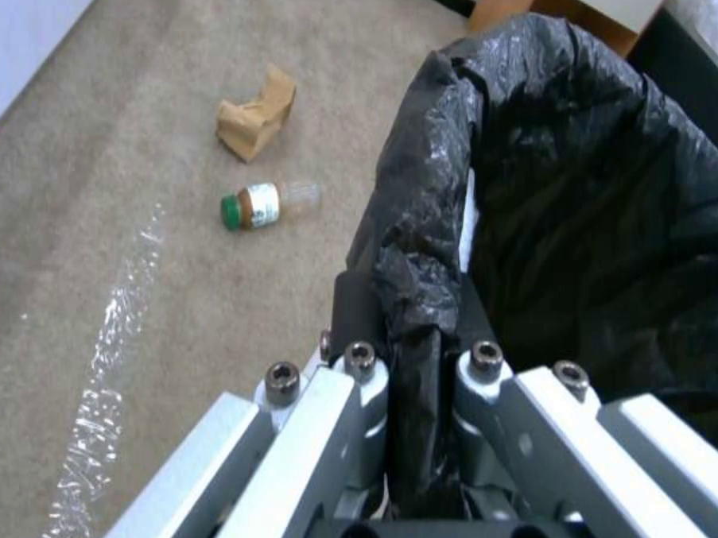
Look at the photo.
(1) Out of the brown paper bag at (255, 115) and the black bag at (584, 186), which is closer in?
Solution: black bag
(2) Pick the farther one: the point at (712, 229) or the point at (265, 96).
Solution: point at (265, 96)
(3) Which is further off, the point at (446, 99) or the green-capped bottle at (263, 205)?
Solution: green-capped bottle at (263, 205)
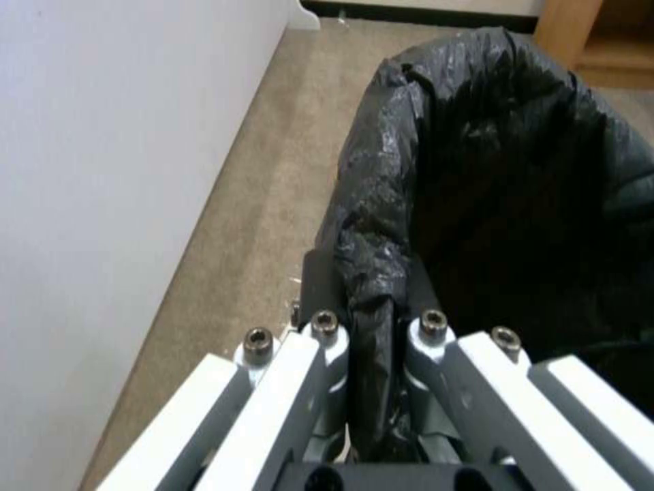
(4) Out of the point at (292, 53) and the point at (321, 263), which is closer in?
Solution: point at (321, 263)
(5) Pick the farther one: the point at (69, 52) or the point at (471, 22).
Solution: point at (471, 22)
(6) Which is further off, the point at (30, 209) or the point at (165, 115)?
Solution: point at (165, 115)
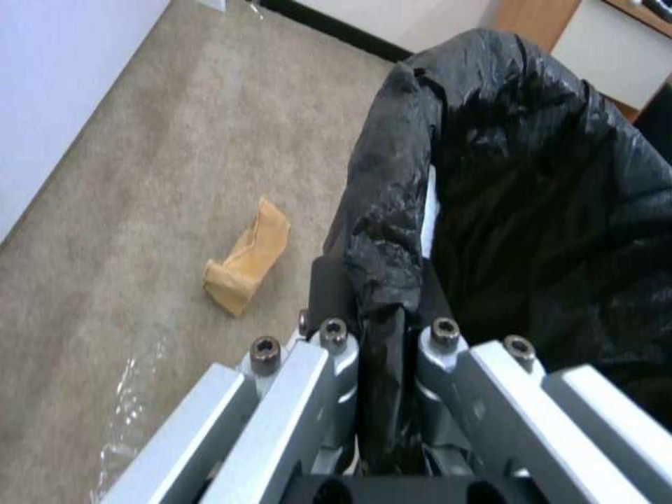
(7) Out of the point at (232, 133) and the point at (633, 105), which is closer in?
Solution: point at (232, 133)
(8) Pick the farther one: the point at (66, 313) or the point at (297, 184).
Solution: point at (297, 184)
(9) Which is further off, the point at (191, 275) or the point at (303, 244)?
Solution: point at (303, 244)
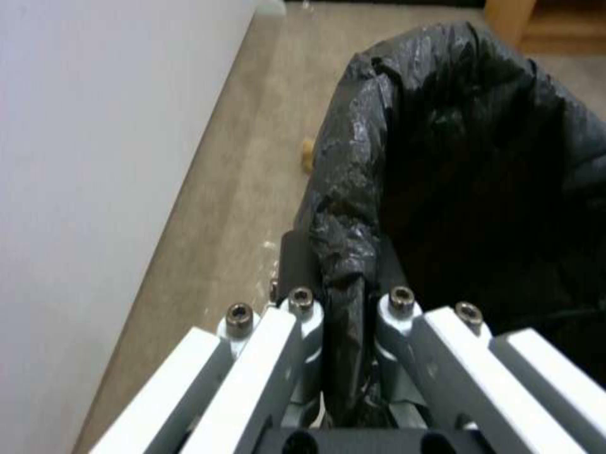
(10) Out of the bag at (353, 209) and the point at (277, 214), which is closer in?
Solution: bag at (353, 209)
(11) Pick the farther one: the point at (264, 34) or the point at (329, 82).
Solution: point at (264, 34)
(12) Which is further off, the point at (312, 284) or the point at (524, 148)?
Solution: point at (524, 148)
